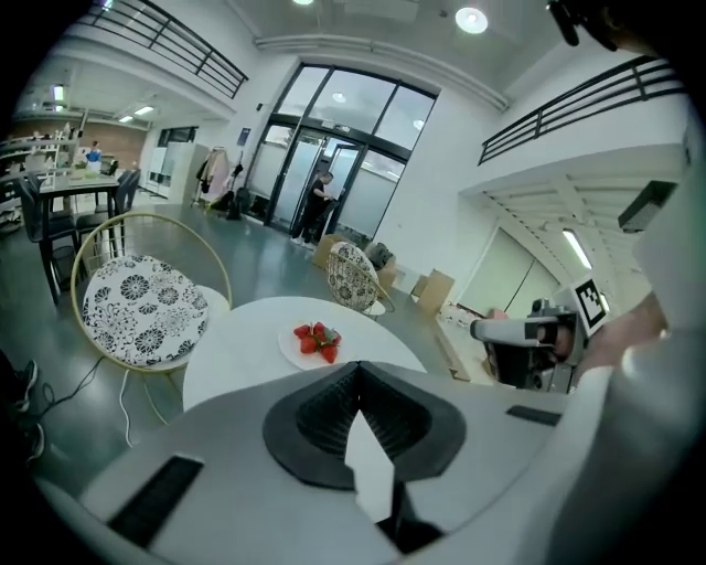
Operator: Okay, point (367, 432) versus point (458, 240): which one's closer to the camera? Answer in a sentence.
Robot: Comparing point (367, 432) with point (458, 240), the nearer to the camera is point (367, 432).
Operator: What depth would a depth sensor at the camera report for point (418, 260) in cm? A rough figure will do. Answer in a sentence.
Robot: Measured from the camera, point (418, 260) is 334 centimeters away.
Operator: Distance of point (349, 199) from camera < 100 centimeters? Reply YES or NO.
Robot: NO
Operator: Could you figure out which of point (453, 194) and point (295, 178) is farther away? Answer in a sentence.
Robot: Looking at point (453, 194) and point (295, 178), the one further back is point (295, 178).
Operator: Estimate the camera's range to point (437, 167). Give it in cm. A rough figure will do. Answer in a sentence.
Robot: The camera is separated from point (437, 167) by 274 centimeters.
Operator: Say how far point (458, 240) is from point (295, 178). Give it in cm. A rough figure will do. Answer in a sentence.
Robot: The 3D distance between point (458, 240) and point (295, 178) comes to 382 centimeters.
Operator: Estimate the real-world distance between point (418, 260) and point (453, 194). Give it in cm. A rough figure will do. Answer in a sentence.
Robot: A straight line from point (418, 260) to point (453, 194) would be 156 centimeters long.
